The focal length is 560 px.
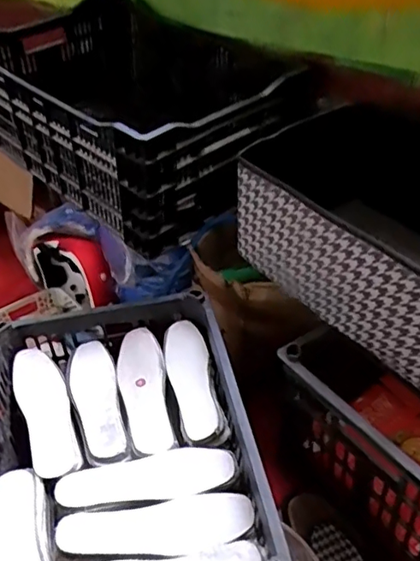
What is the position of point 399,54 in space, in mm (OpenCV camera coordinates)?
(311, -370, 960)

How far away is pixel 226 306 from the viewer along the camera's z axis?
943mm

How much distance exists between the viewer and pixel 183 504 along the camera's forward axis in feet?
2.21

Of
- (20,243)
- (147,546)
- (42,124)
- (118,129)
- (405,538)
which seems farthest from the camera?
(20,243)

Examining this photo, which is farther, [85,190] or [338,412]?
[85,190]

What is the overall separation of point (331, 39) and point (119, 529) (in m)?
0.86

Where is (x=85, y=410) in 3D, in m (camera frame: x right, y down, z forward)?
(-0.183, 0.192, 0.816)

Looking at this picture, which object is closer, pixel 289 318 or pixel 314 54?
pixel 289 318

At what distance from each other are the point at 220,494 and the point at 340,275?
12.43 inches

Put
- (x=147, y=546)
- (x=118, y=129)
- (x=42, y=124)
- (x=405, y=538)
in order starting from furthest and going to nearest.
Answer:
1. (x=42, y=124)
2. (x=118, y=129)
3. (x=405, y=538)
4. (x=147, y=546)

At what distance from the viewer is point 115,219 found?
1113mm

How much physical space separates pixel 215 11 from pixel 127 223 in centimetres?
50.1

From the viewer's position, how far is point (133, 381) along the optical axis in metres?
0.84

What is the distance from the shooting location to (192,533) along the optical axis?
639mm

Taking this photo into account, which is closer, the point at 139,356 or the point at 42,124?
the point at 139,356

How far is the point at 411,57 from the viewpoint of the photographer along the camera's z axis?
96.1cm

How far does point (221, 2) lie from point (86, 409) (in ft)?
2.70

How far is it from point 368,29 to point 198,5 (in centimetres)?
39.9

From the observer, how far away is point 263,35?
1.14 meters

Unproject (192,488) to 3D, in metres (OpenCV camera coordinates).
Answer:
(-0.021, 0.258, 0.687)

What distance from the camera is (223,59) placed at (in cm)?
115.7

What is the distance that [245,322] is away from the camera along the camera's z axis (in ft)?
3.11

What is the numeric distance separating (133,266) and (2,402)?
37.5 cm
